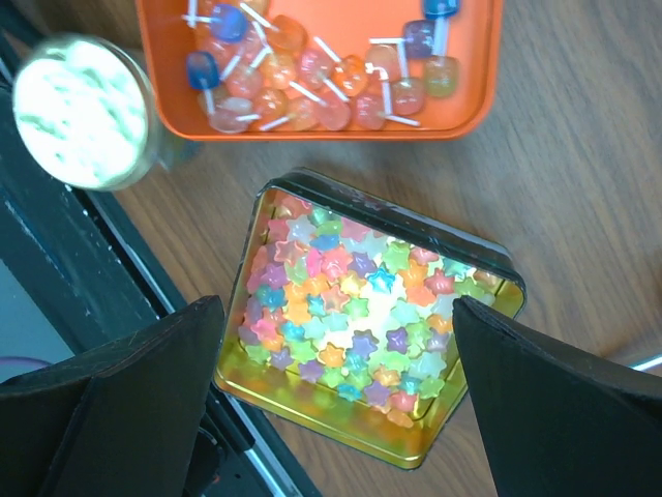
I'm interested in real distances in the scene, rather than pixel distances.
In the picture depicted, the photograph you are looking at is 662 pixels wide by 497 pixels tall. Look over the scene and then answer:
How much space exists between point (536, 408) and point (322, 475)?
367 mm

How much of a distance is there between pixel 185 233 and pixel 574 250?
0.939 ft

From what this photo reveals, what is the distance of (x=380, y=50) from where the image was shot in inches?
9.50

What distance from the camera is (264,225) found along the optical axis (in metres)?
0.279

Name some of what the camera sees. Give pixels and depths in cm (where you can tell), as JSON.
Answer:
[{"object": "candies", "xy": [352, 331], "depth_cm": 32.0}, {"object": "orange tray", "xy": [331, 134]}, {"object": "gold tin", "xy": [331, 425], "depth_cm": 31.7}]

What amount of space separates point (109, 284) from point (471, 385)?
33.7 cm

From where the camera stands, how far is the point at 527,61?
9.25 inches

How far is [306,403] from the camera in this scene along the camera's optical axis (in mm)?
329

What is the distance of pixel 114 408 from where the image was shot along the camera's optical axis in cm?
7.9

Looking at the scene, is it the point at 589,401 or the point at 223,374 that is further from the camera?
the point at 223,374

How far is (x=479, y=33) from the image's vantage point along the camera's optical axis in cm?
22.9

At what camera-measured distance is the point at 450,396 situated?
28.8 centimetres

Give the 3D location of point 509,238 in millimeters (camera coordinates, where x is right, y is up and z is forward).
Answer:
(115, 11, 275)

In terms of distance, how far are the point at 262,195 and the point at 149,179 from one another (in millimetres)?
129

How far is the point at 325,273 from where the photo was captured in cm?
30.1

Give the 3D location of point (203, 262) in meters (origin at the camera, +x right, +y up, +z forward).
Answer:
(-0.112, -0.006, 0.333)

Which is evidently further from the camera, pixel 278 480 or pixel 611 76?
pixel 278 480
